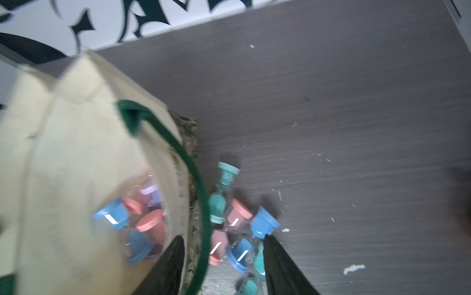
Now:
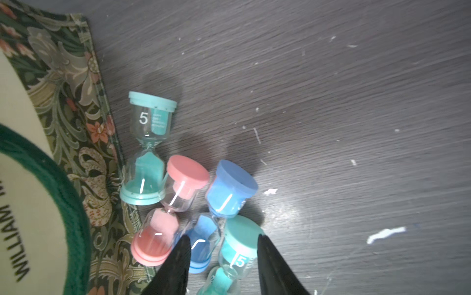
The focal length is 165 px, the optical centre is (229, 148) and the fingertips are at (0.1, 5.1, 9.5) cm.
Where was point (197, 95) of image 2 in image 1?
[249, 168]
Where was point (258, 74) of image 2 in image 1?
[282, 164]
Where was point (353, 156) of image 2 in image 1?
[332, 215]
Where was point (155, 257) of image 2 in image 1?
[216, 260]
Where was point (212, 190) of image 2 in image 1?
[253, 221]
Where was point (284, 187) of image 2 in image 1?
[294, 229]
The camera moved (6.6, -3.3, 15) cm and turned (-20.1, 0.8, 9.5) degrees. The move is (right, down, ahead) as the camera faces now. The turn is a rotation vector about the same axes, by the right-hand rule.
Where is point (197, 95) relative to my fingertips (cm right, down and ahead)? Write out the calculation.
Match in image 1: (249, 168)
Lens distortion: small
Corrected for the turn = (249, 168) rotated by (20.1, -0.8, -9.5) degrees = (245, 106)
Disparity in x = 245 - 197 = 48 px
Pixels from centre = 245 - 229 = 16 px
Depth = (focal length * move right - pixels from centre * move ahead) / disparity = (165 * 6.6 - 16 * 15) / 48 = (1089 - 240) / 48 = 849 / 48 = 17.7 cm
Right of the camera ~ -3.4 cm
Down from the camera ~ -5.2 cm
From the fingertips = (right, down, depth) - fingertips = (-3.4, -5.2, 17.7) - (0.1, 5.1, 9.5) = (-3.5, -10.3, 8.2) cm
Between the fingers? no
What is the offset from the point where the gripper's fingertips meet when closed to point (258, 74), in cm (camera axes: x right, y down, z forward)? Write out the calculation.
Match in image 1: (282, 164)
Lens distortion: small, but non-square pixels can throw off triangulation
Depth by eye ~ 16.3 cm
Right of the camera ~ 2.8 cm
Down from the camera ~ -6.8 cm
From the fingertips = (right, down, depth) - fingertips = (2.8, -6.8, 16.3) - (0.1, 5.1, 9.5) = (2.7, -11.9, 6.8) cm
Between the fingers? no
